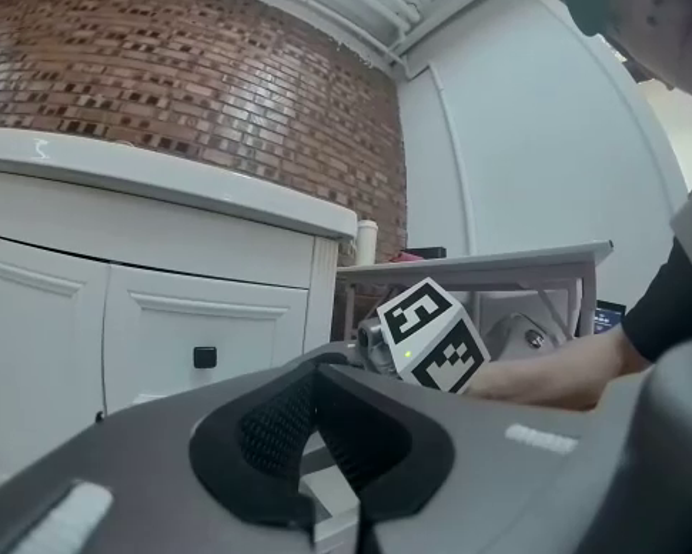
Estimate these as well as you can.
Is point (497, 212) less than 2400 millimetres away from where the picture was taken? Yes.
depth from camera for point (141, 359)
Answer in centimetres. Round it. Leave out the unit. 19
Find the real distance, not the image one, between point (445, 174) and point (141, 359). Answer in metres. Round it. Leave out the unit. 1.61
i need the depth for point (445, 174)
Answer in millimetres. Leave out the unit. 1279
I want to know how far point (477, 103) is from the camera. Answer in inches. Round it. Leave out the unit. 43
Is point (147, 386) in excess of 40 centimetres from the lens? No.
